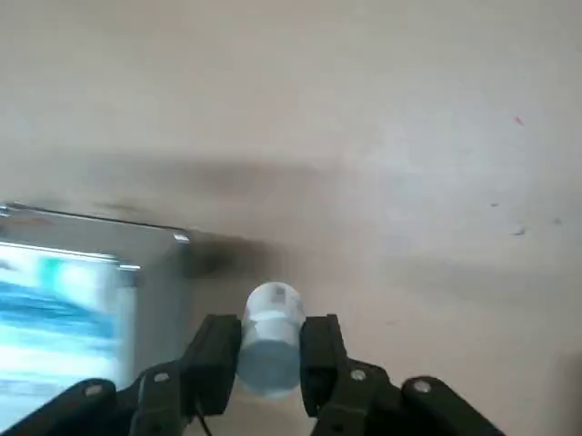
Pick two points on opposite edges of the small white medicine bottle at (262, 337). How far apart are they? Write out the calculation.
Actual span ≈ 2.1 cm
Edges: (242, 336), (299, 341)
Span in pixels = sqrt((299 - 242)^2 + (341 - 336)^2) = 57 px
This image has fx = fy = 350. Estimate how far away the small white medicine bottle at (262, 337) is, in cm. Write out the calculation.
Distance = focal length * actual span / span in pixels = 350 * 2.1 / 57 = 12.9 cm
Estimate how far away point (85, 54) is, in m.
0.302
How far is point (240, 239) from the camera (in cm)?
32.3
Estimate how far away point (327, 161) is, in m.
0.310
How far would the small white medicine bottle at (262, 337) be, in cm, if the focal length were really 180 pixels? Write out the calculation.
Distance = focal length * actual span / span in pixels = 180 * 2.1 / 57 = 6.6 cm
